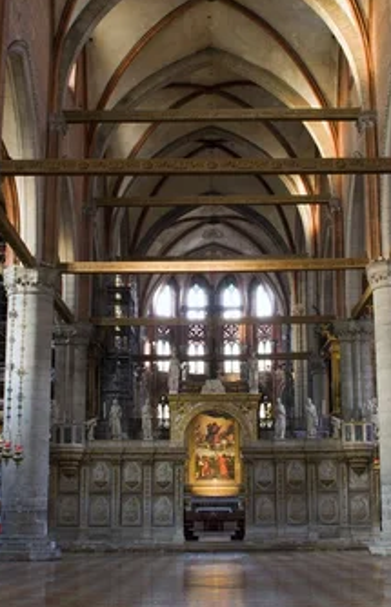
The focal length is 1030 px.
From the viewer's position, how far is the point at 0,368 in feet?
133

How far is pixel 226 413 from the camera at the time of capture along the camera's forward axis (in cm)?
3520

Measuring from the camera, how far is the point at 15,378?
998 inches

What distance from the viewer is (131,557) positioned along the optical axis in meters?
26.1

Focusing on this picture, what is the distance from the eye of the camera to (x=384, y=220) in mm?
25354

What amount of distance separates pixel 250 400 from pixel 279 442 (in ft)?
11.6

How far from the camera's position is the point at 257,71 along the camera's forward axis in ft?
119

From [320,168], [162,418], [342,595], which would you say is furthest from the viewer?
[162,418]

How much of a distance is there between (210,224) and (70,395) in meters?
30.3

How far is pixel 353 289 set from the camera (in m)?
32.8

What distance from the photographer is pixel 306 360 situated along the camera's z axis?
48274 mm

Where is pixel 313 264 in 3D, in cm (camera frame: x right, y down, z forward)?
(288, -95, 2498)

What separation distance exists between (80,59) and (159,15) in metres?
2.95

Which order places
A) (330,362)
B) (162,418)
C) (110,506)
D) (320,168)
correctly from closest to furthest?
(320,168) → (110,506) → (330,362) → (162,418)

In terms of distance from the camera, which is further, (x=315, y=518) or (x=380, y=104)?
(x=315, y=518)

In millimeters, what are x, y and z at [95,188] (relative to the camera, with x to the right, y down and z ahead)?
(-3477, -4019, 35681)

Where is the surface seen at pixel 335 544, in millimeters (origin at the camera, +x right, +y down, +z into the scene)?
(3949, 6770, 29305)

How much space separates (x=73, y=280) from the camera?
110 feet

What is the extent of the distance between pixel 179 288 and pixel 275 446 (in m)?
34.1

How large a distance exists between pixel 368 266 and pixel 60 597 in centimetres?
1412

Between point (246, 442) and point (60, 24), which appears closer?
point (60, 24)

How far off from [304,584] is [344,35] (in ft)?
55.5

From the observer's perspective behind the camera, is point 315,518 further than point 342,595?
Yes
